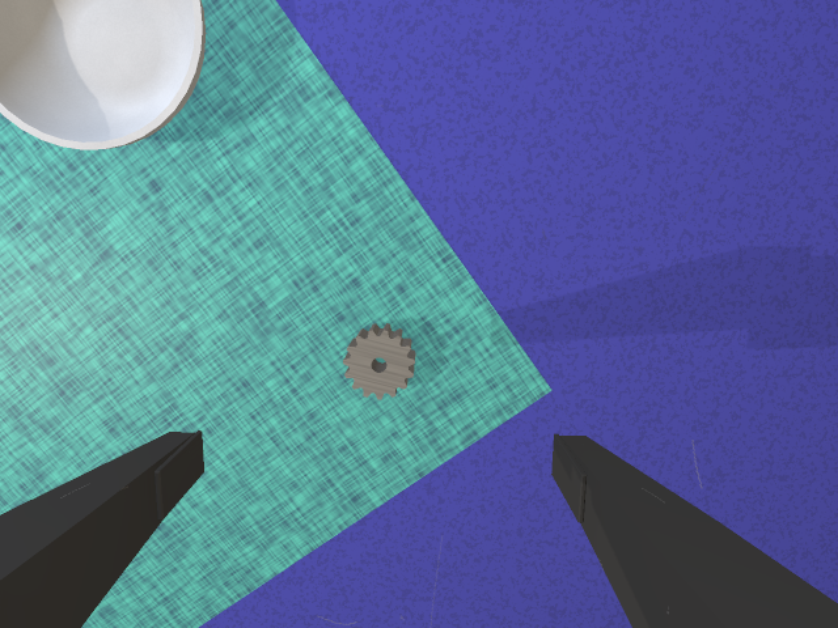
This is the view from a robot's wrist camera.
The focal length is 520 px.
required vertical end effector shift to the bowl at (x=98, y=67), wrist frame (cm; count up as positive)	13.9
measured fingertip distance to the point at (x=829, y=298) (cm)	23.9
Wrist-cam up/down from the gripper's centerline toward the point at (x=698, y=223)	up
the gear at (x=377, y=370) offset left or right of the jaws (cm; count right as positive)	-0.6
